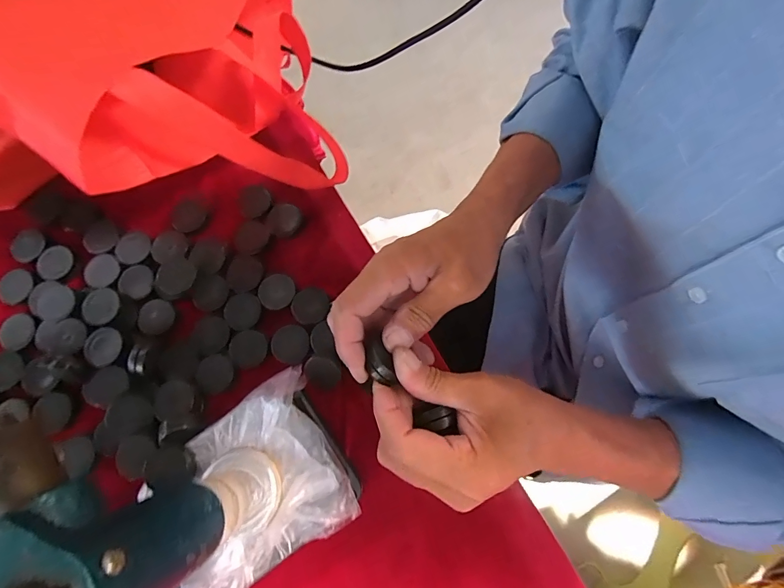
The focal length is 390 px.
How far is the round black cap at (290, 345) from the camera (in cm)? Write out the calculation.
Opposite edges: (291, 324), (291, 365)
True size ≈ 3.6 cm
Apparent size = 365 − 324 = 41 px
Distance = focal length × true size ÷ apparent size = 390 × 3.6 ÷ 41 = 34.2 cm
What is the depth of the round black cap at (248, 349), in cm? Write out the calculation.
Opposite edges: (228, 349), (268, 349)
True size ≈ 3.5 cm
Apparent size = 268 − 228 = 40 px
Distance = focal length × true size ÷ apparent size = 390 × 3.5 ÷ 40 = 34.1 cm
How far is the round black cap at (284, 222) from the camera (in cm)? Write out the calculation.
Opposite edges: (265, 220), (303, 220)
True size ≈ 3.6 cm
Apparent size = 303 − 265 = 38 px
Distance = focal length × true size ÷ apparent size = 390 × 3.6 ÷ 38 = 36.9 cm
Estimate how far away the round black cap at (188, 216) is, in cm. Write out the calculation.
Opposite edges: (171, 215), (209, 215)
True size ≈ 3.5 cm
Apparent size = 209 − 171 = 38 px
Distance = focal length × true size ÷ apparent size = 390 × 3.5 ÷ 38 = 35.9 cm
